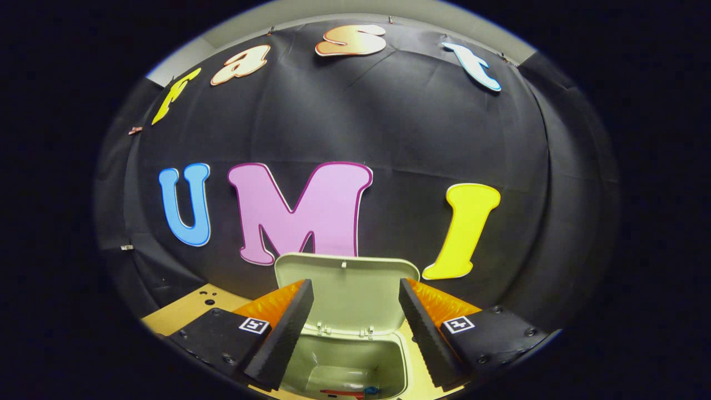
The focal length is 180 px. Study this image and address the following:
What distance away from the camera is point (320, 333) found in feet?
0.74

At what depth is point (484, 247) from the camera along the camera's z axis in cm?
37.5

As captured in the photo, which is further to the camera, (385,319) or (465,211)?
(465,211)

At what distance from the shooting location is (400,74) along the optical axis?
0.29 m

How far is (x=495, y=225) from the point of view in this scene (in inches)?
14.00

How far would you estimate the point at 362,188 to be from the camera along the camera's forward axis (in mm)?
351

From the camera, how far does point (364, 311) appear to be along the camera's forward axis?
21.3 centimetres

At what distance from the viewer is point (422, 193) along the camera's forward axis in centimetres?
34.9

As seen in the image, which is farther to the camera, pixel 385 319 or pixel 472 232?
pixel 472 232

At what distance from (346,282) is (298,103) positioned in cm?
40.4

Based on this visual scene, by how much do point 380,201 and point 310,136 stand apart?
0.21 m

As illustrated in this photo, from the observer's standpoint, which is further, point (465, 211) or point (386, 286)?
point (465, 211)

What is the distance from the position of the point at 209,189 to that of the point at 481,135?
715mm

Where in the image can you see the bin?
(350, 361)

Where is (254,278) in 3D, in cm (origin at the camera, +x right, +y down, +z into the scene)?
(-32.1, 26.2, 45.4)

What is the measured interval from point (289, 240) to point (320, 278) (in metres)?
0.22

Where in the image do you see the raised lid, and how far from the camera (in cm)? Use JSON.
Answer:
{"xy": [347, 294], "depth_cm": 20.7}

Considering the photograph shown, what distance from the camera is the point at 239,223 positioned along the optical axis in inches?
15.42

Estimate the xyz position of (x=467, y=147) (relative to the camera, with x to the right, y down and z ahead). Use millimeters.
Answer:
(248, -146, 317)
